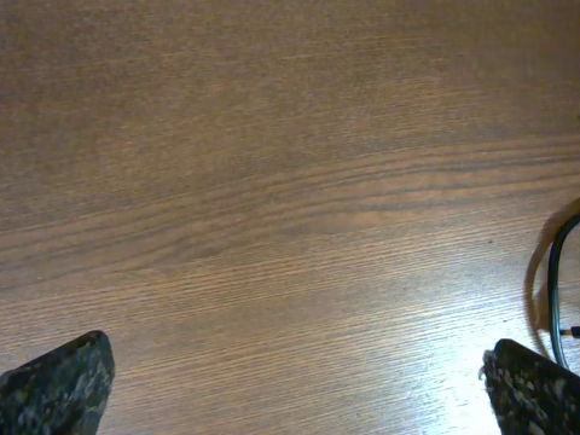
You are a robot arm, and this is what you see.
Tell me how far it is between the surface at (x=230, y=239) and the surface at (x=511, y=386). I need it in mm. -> 171 millimeters
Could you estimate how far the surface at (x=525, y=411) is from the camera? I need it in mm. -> 80 millimeters
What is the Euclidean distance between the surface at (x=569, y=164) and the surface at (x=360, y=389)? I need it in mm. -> 206 millimeters
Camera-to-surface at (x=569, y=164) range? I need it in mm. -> 257 millimeters
